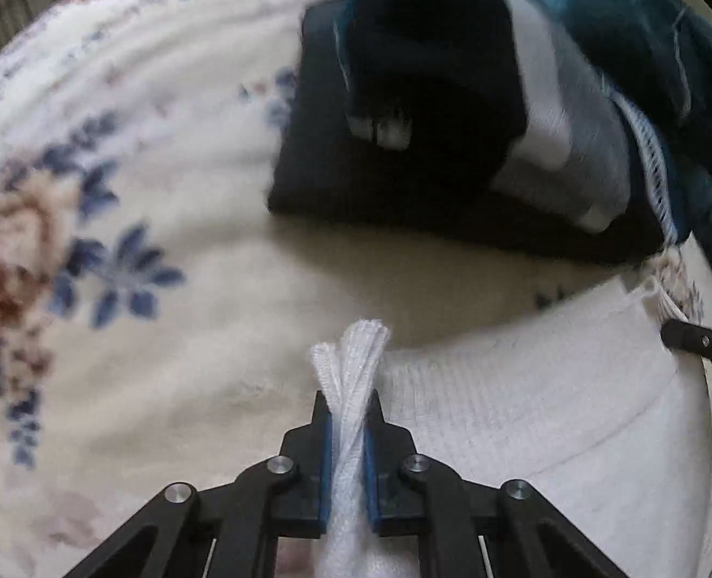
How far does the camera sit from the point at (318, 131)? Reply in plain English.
About 0.155 m.
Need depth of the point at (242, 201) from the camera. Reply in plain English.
0.149 m or so.
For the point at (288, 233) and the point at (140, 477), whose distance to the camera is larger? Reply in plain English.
The point at (288, 233) is the farther one.
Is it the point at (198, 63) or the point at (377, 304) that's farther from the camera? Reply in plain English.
The point at (198, 63), it's more distant.
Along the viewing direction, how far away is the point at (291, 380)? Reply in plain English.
It's roughly 0.122 m from the lens.
